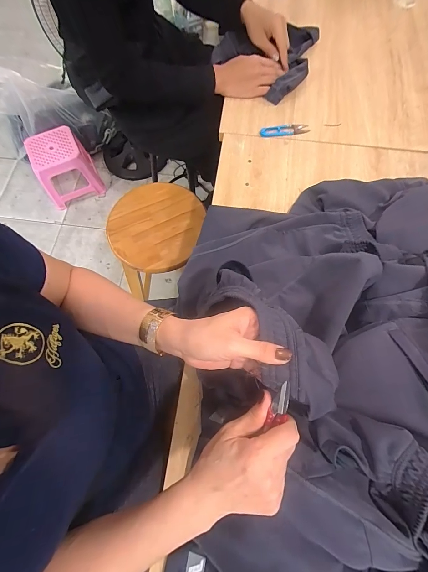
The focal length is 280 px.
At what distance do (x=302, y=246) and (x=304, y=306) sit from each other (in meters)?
0.14

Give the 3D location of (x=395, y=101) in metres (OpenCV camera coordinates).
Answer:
(0.460, -0.466, 0.711)

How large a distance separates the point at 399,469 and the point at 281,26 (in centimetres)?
88.8

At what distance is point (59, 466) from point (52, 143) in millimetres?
1501

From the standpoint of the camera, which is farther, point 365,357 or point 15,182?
point 15,182

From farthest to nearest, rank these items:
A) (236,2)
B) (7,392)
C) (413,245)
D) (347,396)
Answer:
(236,2)
(413,245)
(347,396)
(7,392)

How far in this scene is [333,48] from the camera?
0.77m

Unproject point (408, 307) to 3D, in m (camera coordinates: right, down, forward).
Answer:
(0.268, 0.030, 0.388)

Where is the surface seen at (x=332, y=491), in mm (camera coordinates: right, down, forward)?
(128, 222, 304)

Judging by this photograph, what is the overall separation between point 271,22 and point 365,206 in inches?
20.00

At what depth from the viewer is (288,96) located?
2.342 feet

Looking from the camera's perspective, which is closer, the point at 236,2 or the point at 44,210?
the point at 236,2

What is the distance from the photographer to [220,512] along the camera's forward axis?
0.877ft

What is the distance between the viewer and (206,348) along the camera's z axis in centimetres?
27.8

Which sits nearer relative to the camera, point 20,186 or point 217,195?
point 217,195

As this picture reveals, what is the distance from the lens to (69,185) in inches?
61.28

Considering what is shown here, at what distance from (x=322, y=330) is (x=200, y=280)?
235 mm

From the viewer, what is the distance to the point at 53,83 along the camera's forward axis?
4.952 feet

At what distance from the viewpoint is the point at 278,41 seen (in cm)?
69.8

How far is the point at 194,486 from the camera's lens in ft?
0.90

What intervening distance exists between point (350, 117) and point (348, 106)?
0.03m

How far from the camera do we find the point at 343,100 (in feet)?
2.35

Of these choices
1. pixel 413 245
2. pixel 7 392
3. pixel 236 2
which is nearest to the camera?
pixel 7 392
